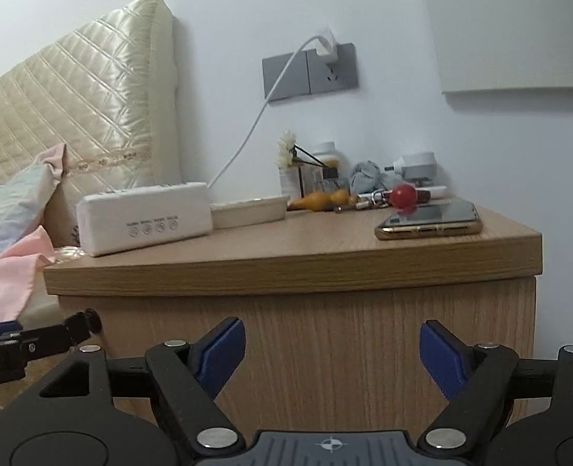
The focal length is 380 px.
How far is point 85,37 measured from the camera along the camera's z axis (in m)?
0.669

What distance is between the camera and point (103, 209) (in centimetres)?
34.1

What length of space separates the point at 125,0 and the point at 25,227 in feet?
1.857

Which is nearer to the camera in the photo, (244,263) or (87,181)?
(244,263)

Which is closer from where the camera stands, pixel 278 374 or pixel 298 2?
pixel 278 374

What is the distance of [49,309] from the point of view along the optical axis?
0.402m

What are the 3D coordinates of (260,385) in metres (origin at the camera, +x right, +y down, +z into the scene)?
(-0.021, 0.109, 0.266)

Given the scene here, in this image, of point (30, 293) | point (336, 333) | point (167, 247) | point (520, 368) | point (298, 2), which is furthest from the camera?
point (298, 2)

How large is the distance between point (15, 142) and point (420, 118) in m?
0.879

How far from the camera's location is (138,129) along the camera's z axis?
25.49 inches

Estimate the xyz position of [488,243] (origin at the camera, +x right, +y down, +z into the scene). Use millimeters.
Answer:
(114, 6, 199)

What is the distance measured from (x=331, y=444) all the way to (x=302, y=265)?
17.9 cm

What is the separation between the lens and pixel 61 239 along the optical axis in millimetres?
698

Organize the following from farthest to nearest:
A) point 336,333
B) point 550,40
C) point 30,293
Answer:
point 550,40 > point 30,293 > point 336,333

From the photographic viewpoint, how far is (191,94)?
73.2cm

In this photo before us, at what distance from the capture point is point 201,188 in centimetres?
40.8

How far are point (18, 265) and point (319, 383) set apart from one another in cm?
39.6

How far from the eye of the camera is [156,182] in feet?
2.183

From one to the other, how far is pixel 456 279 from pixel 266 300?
0.121m

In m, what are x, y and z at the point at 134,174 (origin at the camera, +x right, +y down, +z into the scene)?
(-0.271, -0.102, 0.649)

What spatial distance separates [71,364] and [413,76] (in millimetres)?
661

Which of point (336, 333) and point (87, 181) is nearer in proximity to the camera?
point (336, 333)

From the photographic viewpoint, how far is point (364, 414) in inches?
9.65
